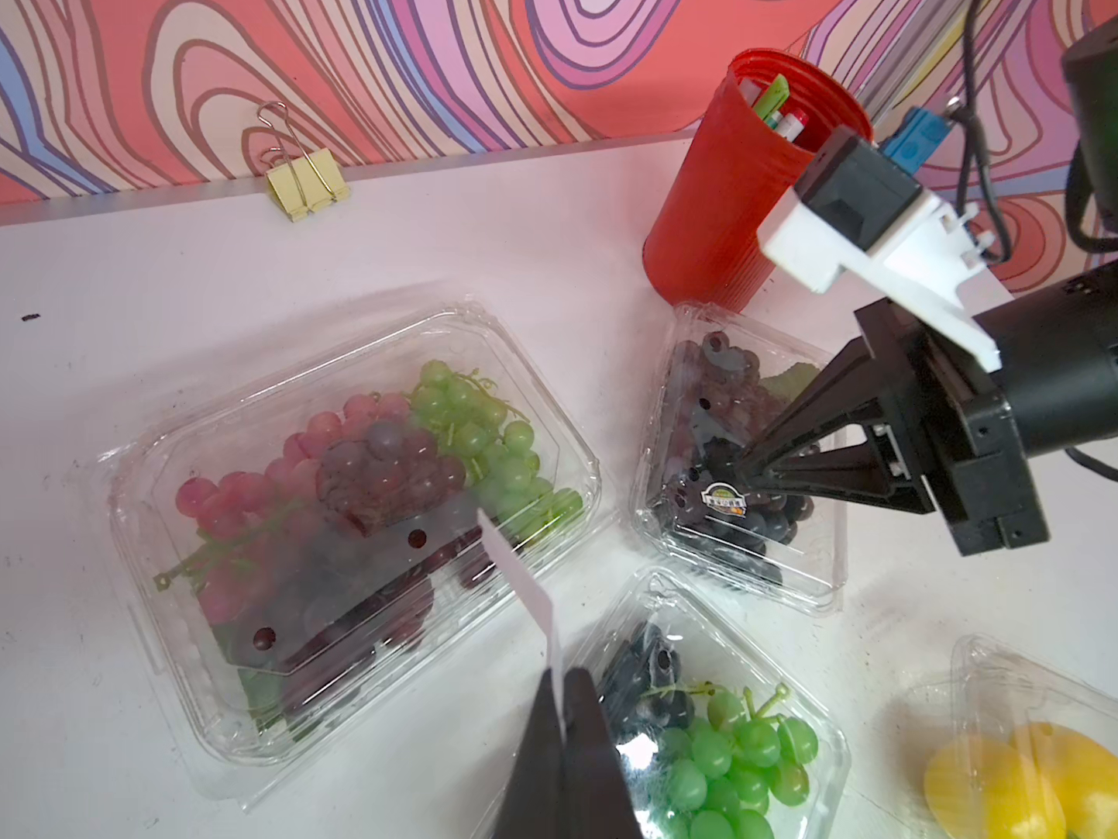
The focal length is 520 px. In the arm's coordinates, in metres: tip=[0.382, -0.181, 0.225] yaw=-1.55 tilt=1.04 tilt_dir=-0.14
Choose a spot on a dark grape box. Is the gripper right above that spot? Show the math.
Dark grape box: pixel (293, 505)
Spot straight below the gripper: (457, 731)
Error right in the picture ≈ -0.093 m
Error up in the picture ≈ 0.088 m
Picture right, in the arm's axes = (cos(yaw), sin(yaw)) = (cos(-1.55), sin(-1.55)) = (0.021, -1.000)
Picture up, in the arm's axes = (-sin(yaw), cos(yaw)) = (1.000, 0.021)
Move = error right · picture right + error up · picture up = -0.093 · (0.021, -1.000) + 0.088 · (1.000, 0.021) = (0.086, 0.095) m
Target = tip + move = (0.382, -0.181) + (0.086, 0.095) = (0.468, -0.086) m
Distance to move = √(0.086² + 0.095²) = 0.128 m
Lined up (within 0.02 m)? 0.128 ≥ 0.02, so no
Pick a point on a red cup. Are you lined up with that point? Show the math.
Red cup: pixel (706, 264)
Spot straight below the gripper: (457, 731)
Error right in the picture ≈ 0.158 m
Error up in the picture ≈ 0.295 m
Picture right, in the arm's axes = (cos(yaw), sin(yaw)) = (cos(-1.55), sin(-1.55)) = (0.021, -1.000)
Picture up, in the arm's axes = (-sin(yaw), cos(yaw)) = (1.000, 0.021)
Move = error right · picture right + error up · picture up = 0.158 · (0.021, -1.000) + 0.295 · (1.000, 0.021) = (0.298, -0.152) m
Target = tip + move = (0.382, -0.181) + (0.298, -0.152) = (0.680, -0.333) m
Distance to move = √(0.298² + (-0.152)²) = 0.335 m
Lined up (within 0.02 m)? 0.335 ≥ 0.02, so no
